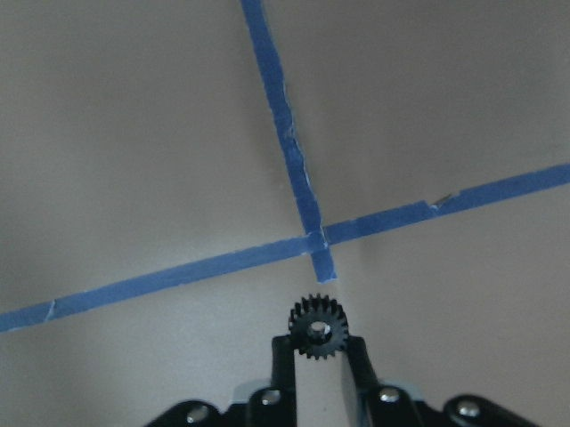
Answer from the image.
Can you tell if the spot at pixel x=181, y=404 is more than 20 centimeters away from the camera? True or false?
False
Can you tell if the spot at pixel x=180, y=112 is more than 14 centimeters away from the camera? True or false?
True
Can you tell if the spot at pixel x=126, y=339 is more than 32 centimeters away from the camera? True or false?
False
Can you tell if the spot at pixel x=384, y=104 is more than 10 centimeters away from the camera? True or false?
True
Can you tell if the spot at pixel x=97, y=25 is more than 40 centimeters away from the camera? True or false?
False
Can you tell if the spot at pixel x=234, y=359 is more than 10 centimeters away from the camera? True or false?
True
